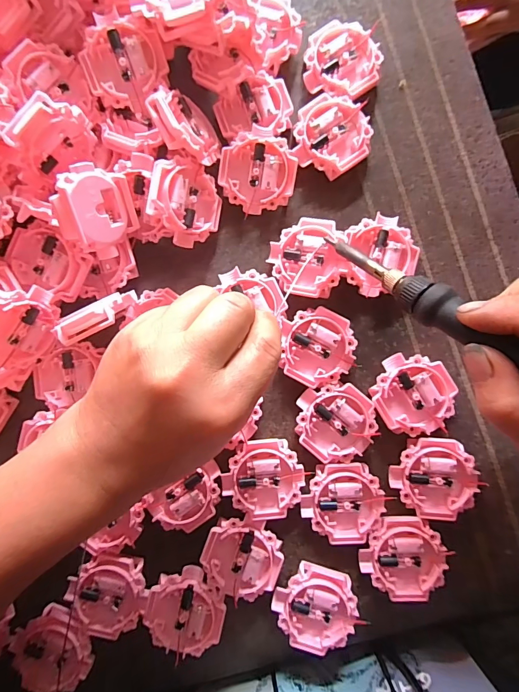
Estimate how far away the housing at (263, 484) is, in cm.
25.7
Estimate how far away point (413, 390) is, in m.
0.248
